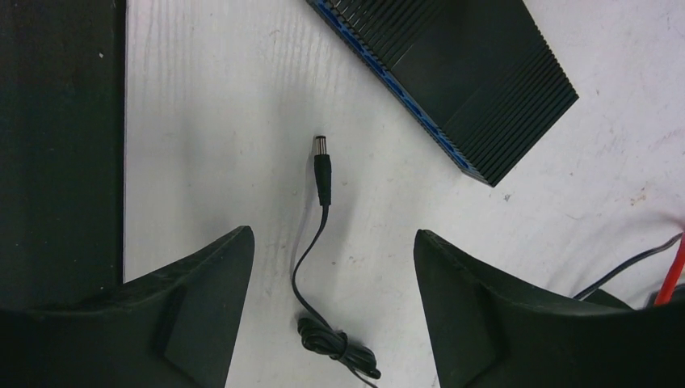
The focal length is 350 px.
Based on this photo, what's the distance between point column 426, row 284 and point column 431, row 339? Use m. The distance from point column 426, row 284 to point column 431, row 339 is 0.019 meters.
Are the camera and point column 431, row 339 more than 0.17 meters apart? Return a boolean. false
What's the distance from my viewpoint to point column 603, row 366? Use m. Judging by eye, point column 603, row 366 is 0.050 meters from the camera.
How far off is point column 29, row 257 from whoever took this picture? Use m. Measured from the camera, point column 29, row 257 is 0.162 meters away.
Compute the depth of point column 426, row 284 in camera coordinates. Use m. The photo places point column 426, row 284 at a depth of 0.131 meters.
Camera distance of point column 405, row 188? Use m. The depth at point column 405, row 188 is 0.206 meters.
